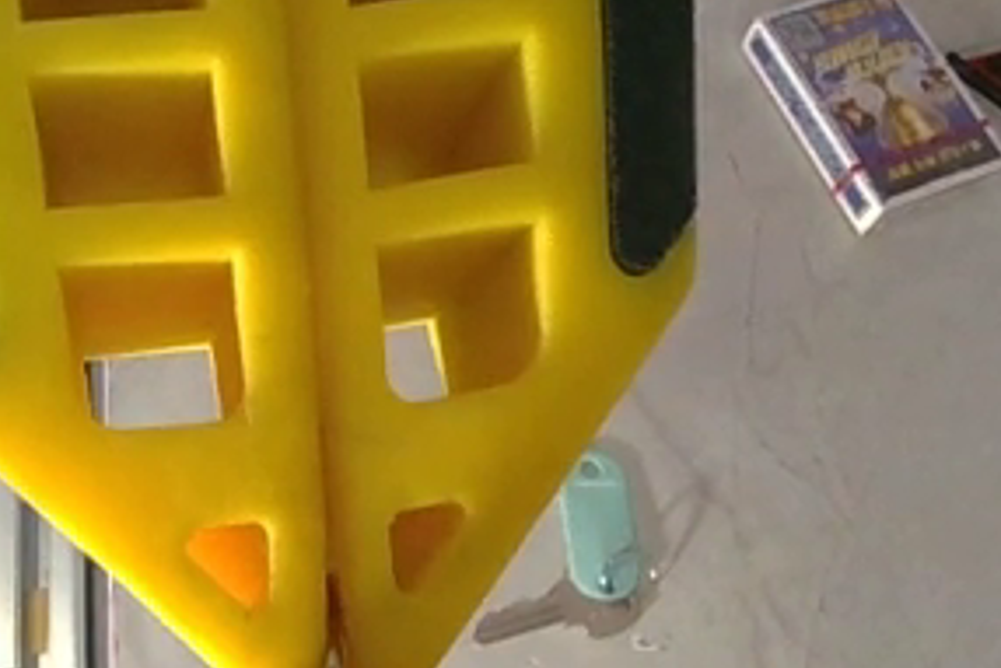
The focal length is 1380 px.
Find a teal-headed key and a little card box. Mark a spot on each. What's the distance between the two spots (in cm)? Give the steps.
Teal-headed key: pixel (596, 526), depth ≈ 43.7 cm
Little card box: pixel (883, 96), depth ≈ 49.6 cm
Gap in the image plane ≈ 18.6 cm
Depth gap = 49.6 - 43.7 = 5.9 cm
Straight-line distance = √(gap in the image plane² + depth gap²) = √(18.6² + 5.9²) = 19.5 cm
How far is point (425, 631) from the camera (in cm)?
8.9
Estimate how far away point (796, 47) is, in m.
0.503
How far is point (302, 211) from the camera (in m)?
0.082
